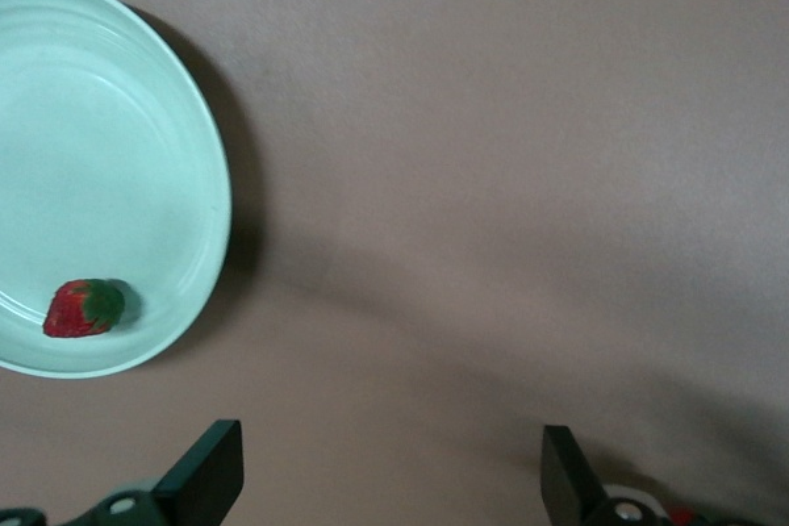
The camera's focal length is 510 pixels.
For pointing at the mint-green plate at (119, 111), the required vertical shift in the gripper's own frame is up.
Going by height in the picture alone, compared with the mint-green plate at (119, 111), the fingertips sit lower.
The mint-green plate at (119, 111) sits 218 mm from the gripper's fingertips.
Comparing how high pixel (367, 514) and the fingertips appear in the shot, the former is lower.
